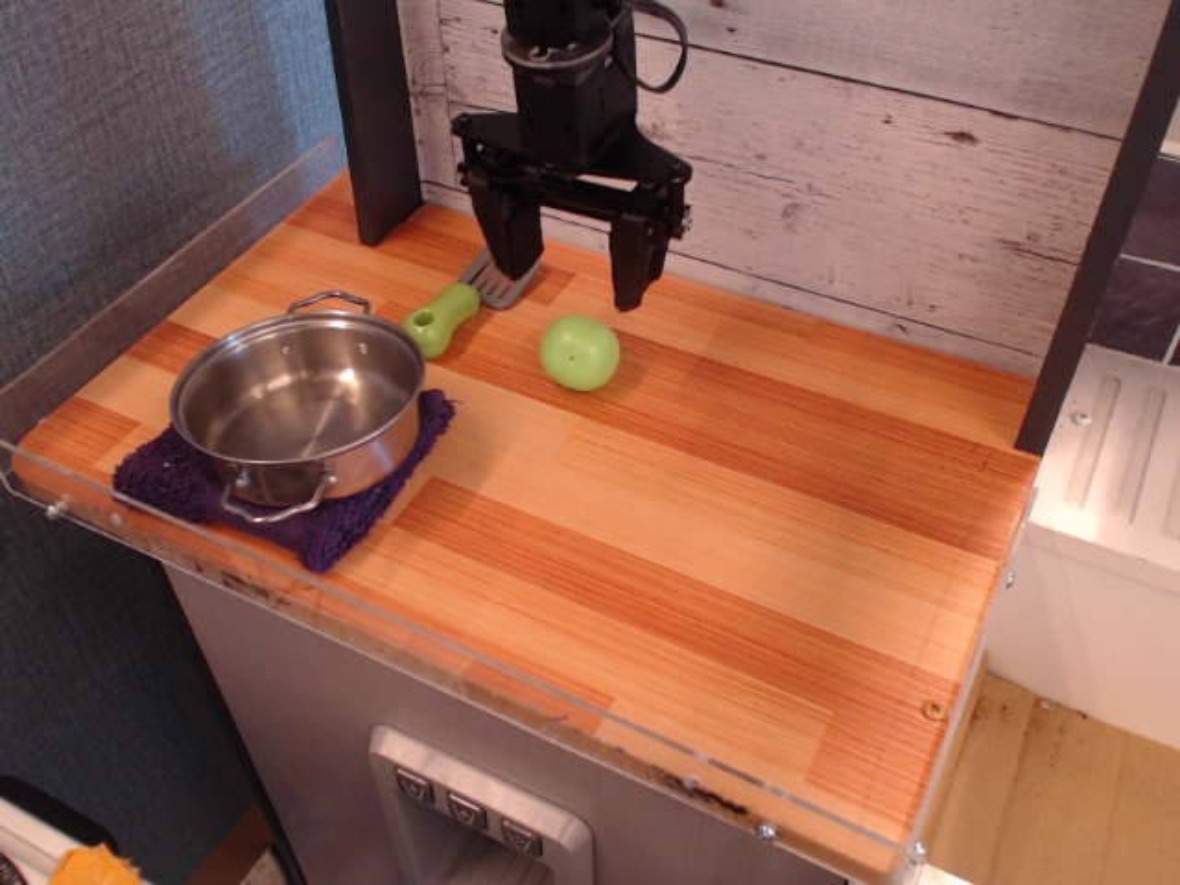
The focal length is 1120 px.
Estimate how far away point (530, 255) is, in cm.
48.9
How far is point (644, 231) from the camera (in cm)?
42.5
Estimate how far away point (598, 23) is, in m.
0.396
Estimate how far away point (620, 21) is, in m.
0.408
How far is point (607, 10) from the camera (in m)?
0.385
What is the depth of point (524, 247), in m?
0.482
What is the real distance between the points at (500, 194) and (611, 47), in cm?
8.0
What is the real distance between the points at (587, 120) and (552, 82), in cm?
1.9
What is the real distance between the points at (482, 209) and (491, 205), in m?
0.006
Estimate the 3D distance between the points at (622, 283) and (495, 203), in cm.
6.0
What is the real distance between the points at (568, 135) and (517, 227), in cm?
6.7
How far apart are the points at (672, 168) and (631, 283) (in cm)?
5.0
